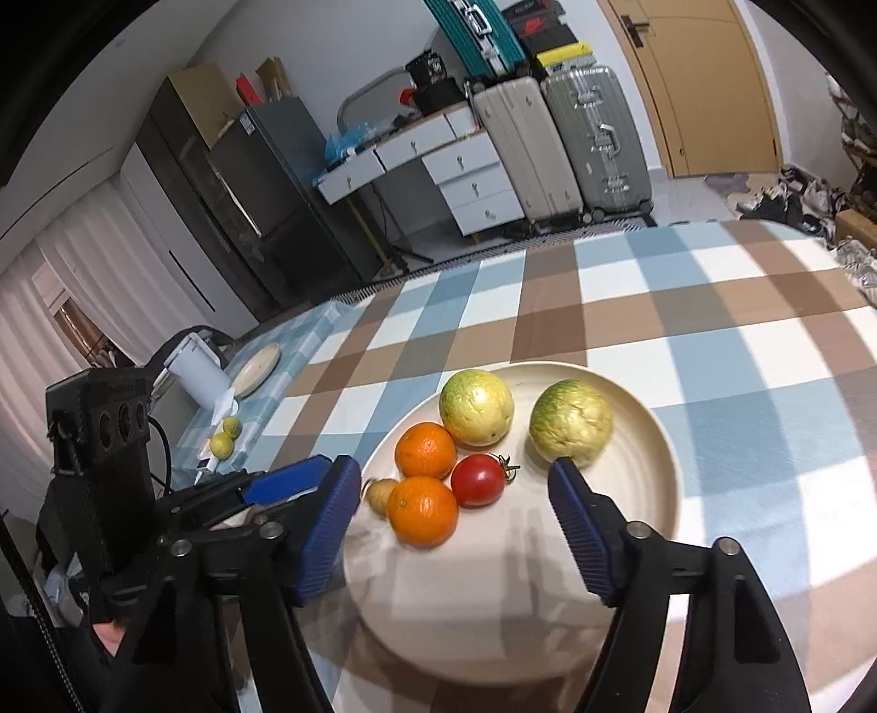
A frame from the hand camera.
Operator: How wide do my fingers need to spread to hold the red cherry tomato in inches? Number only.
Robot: 1.3
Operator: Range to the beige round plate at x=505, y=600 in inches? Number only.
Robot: 5.8
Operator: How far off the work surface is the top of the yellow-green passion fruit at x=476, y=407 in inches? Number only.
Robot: 2.0
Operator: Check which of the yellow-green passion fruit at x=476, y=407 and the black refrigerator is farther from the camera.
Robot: black refrigerator
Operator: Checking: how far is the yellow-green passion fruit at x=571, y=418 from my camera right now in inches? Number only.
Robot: 6.3
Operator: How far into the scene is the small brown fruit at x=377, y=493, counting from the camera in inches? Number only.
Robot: 8.1
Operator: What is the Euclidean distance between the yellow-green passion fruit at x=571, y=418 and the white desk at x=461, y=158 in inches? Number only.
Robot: 62.9
